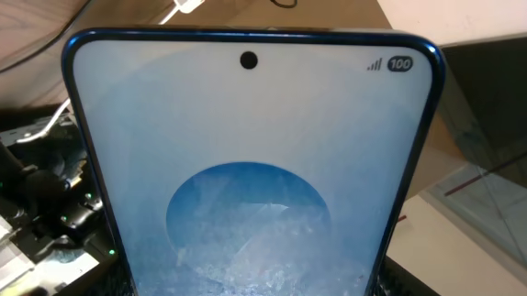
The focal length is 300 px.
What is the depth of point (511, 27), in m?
0.472
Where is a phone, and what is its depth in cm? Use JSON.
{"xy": [254, 127], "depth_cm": 6.4}
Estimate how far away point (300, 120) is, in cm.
6.3
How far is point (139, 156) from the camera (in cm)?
6.9
